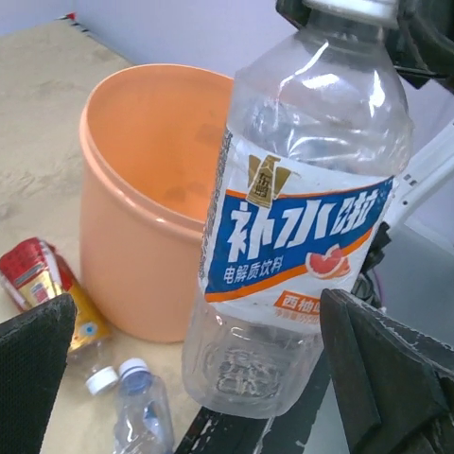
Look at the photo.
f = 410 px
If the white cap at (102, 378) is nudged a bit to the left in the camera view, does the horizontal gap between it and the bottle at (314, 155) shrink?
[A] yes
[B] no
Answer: [B] no
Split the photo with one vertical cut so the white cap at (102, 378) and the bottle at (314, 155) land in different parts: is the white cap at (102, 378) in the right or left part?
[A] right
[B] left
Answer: [B] left
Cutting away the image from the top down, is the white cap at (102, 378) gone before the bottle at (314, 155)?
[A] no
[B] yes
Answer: [A] no
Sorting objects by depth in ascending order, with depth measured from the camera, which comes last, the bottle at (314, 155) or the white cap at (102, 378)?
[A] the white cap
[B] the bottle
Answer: [A] the white cap
